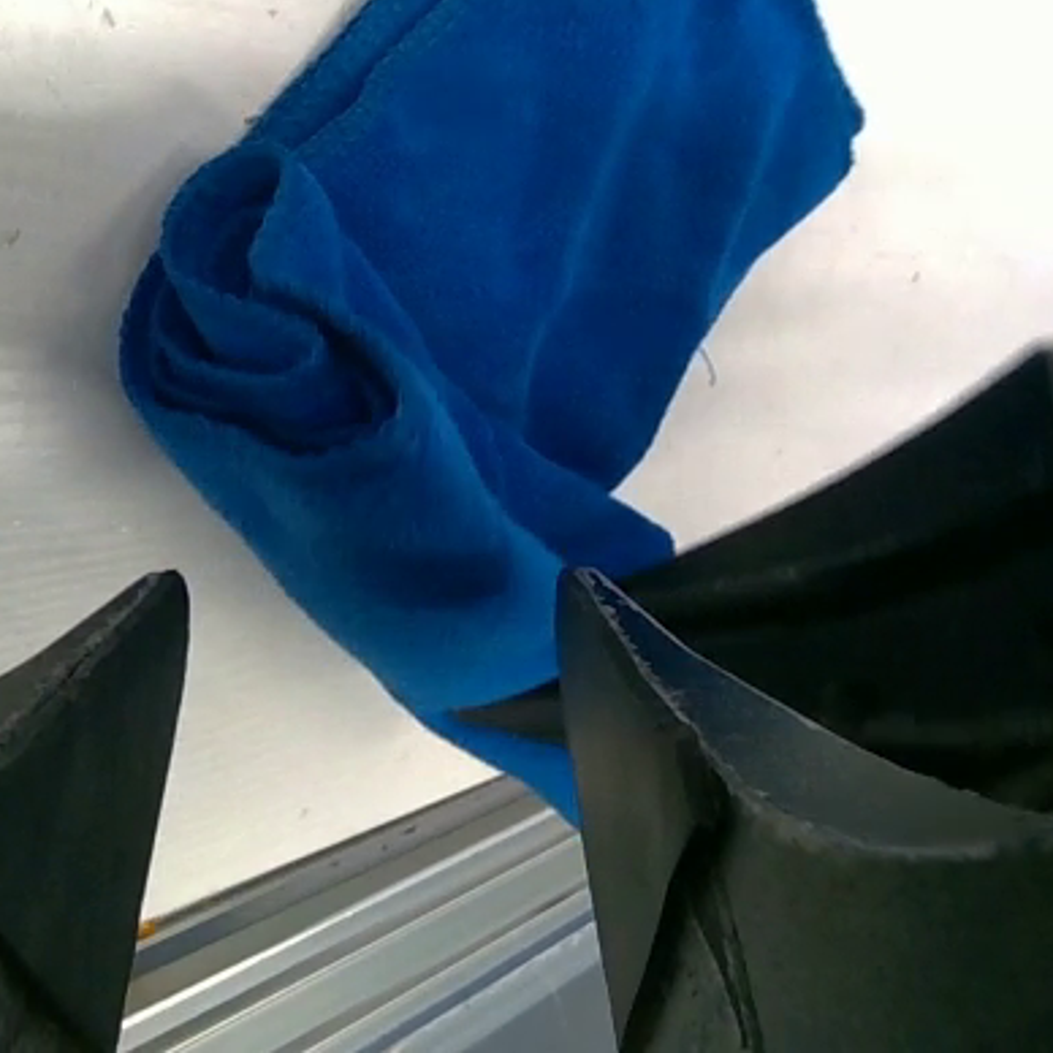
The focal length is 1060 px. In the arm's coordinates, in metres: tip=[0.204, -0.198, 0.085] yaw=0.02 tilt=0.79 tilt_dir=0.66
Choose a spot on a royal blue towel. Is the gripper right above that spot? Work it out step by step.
Royal blue towel: pixel (419, 318)
Where the gripper would land: (173, 442)
Gap right in the image ≈ 0.061 m
Gap up in the image ≈ 0.010 m
Image right, in the arm's axes = (cos(yaw), sin(yaw)) = (cos(0.02), sin(0.02)) = (1.000, 0.020)
Image up, in the arm's axes = (-sin(yaw), cos(yaw)) = (-0.020, 1.000)
Move = gap right × image right + gap up × image up = 0.061 × (1.000, 0.020) + 0.010 × (-0.020, 1.000) = (0.061, 0.011) m
Goal = tip + move = (0.204, -0.198) + (0.061, 0.011) = (0.265, -0.187) m
Distance to move = √(0.061² + 0.011²) = 0.062 m
Lined up (within 0.02 m)? 0.062 ≥ 0.02, so no
